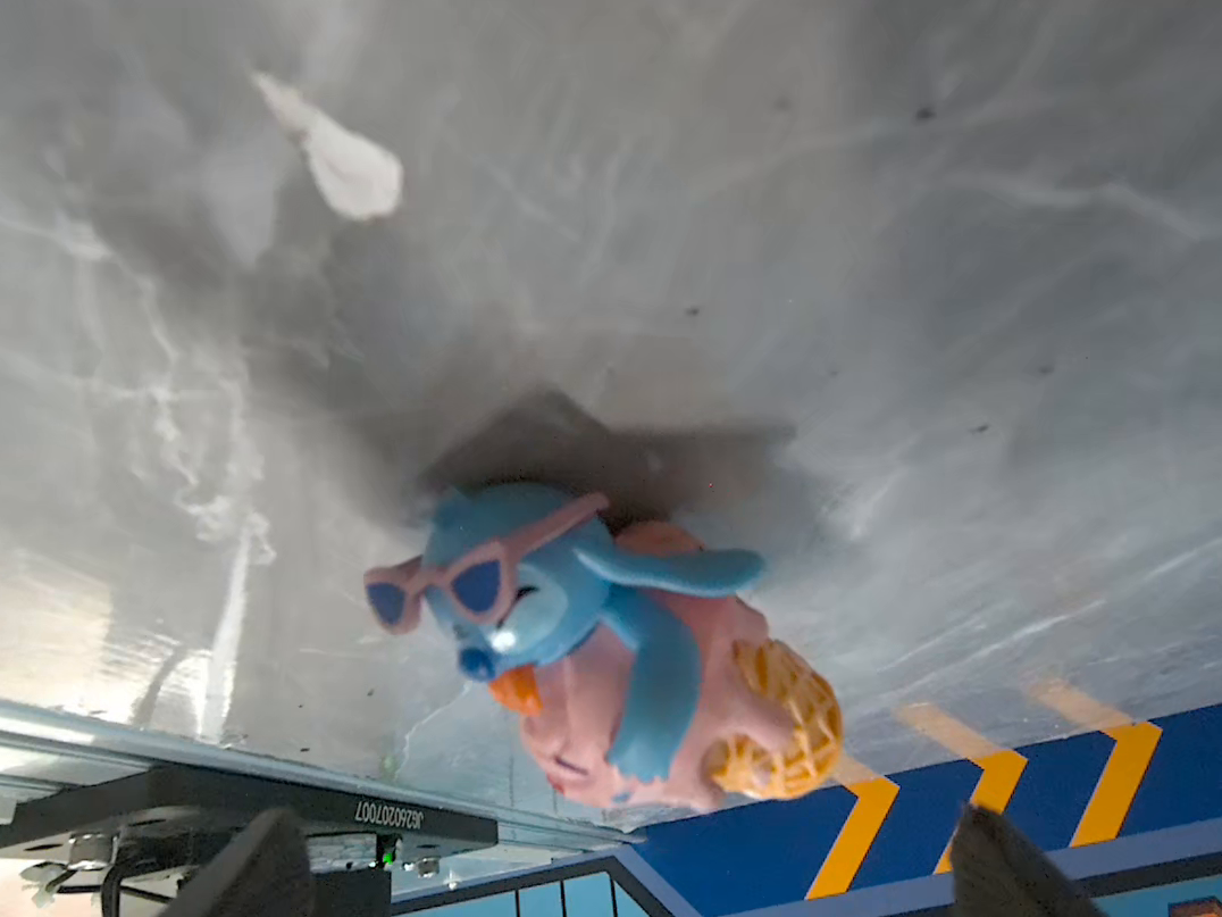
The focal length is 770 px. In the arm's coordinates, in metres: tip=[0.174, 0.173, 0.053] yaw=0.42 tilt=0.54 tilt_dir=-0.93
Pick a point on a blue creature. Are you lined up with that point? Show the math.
Blue creature: pixel (521, 574)
Spot straight below the gripper: (613, 786)
Error right in the image ≈ -0.008 m
Error up in the image ≈ 0.022 m
Image right, in the arm's axes = (cos(yaw), sin(yaw)) = (cos(0.42), sin(0.42)) = (0.913, 0.408)
Image up, in the arm's axes = (-sin(yaw), cos(yaw)) = (-0.408, 0.913)
Move = error right × image right + error up × image up = -0.008 × (0.913, 0.408) + 0.022 × (-0.408, 0.913) = (-0.016, 0.017) m
Goal = tip + move = (0.174, 0.173) + (-0.016, 0.017) = (0.158, 0.190) m
Distance to move = √((-0.016)² + 0.017²) = 0.023 m
Lined up (within 0.02 m)? 0.023 ≥ 0.02, so no
